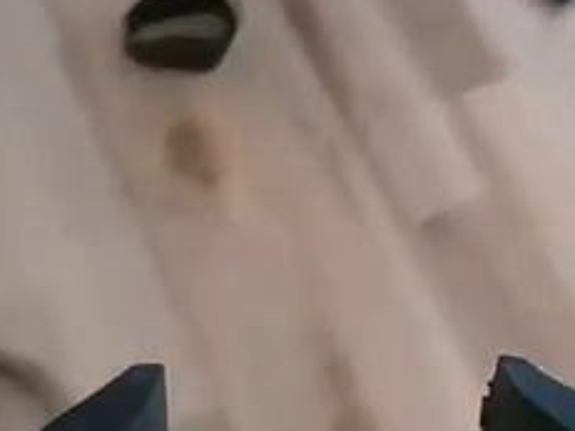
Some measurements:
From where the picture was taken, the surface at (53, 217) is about 304 millimetres away.
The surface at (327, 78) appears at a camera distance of 354 millimetres.
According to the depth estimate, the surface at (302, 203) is 324 millimetres from the camera.
